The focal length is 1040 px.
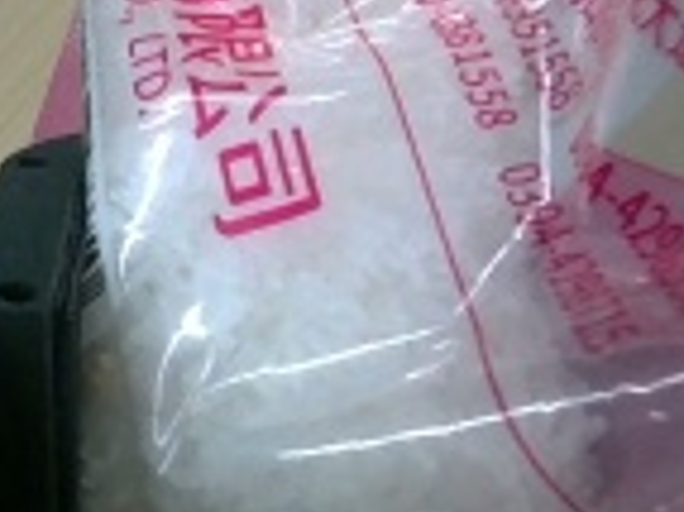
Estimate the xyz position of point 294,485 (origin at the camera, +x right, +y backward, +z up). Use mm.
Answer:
(-4, -74, -16)

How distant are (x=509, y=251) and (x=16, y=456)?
0.04 metres

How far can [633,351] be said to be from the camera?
0.07 meters

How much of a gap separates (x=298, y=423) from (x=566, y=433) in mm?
18

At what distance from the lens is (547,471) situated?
7.0cm

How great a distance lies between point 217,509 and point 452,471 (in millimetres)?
17

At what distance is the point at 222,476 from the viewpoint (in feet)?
0.25

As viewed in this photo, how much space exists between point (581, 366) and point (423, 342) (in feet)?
0.04

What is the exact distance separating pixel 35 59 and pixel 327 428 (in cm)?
30.9

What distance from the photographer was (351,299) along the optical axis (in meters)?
0.08

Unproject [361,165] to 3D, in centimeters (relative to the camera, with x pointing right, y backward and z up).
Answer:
(0.1, -8.6, 0.7)

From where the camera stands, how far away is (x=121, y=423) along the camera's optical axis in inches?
3.20

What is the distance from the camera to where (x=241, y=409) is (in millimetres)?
77

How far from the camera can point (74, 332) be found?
3.30 inches

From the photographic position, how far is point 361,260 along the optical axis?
0.267 feet

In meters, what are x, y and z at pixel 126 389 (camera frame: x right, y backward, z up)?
(-0.017, -0.081, -0.011)

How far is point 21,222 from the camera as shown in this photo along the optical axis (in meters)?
0.09
